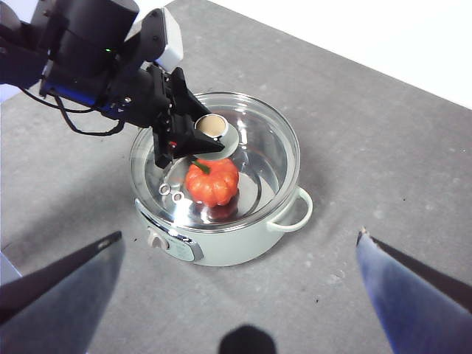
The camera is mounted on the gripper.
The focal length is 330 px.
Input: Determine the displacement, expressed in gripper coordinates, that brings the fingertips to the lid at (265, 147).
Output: Measured from the fingertips in the gripper's frame, the lid at (265, 147) lies 40 mm to the right, 77 mm down and 399 mm forward.
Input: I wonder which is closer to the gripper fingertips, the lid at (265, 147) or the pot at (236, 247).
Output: the pot
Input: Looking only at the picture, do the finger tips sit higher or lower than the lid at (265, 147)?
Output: The finger tips are lower in the picture.
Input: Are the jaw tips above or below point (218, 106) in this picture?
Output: In the picture, the jaw tips are below point (218, 106).
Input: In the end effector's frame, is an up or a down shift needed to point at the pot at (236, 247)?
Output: In the gripper's own frame, pointing straight at the pot at (236, 247) requires the gripper to move down.
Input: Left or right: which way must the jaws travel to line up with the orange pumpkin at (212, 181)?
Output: Left, as far as I can tell.
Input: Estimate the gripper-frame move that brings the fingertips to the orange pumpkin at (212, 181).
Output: The gripper should go 41 mm to the left, 110 mm down and 330 mm forward.
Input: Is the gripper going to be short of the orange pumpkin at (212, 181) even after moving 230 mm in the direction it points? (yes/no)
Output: Yes.
